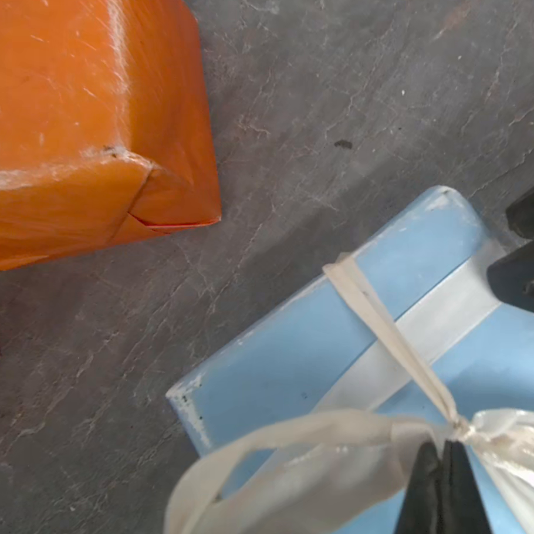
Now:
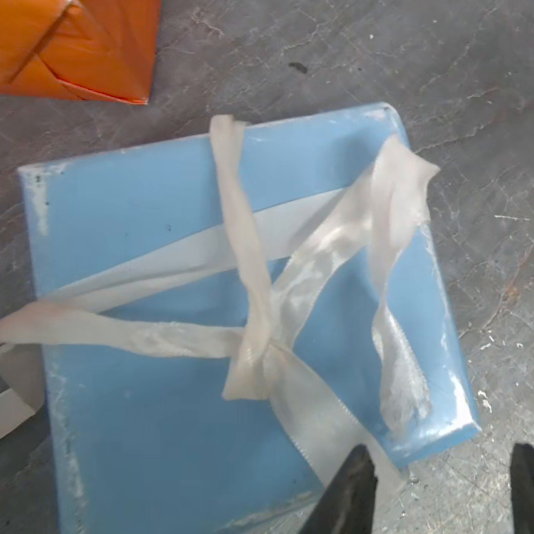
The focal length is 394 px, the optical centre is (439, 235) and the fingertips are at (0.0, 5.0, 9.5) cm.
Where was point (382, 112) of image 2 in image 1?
[443, 198]
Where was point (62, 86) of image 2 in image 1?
[151, 230]
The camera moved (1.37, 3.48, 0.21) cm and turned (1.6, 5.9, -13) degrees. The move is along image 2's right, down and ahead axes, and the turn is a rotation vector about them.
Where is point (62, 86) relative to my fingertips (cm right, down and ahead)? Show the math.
Match in image 1: (151, 230)
Lens distortion: small, but non-square pixels can throw off triangulation
Estimated depth ≈ 19.6 cm
Right of the camera ≈ -18.8 cm
Down from the camera ≈ -7.0 cm
Offset = (right, down, depth) - fingertips = (-18.8, -7.0, 19.6) - (0.0, 5.0, 9.5) = (-18.8, -12.0, 10.1) cm
If I closed now, would that point be between the fingertips? no
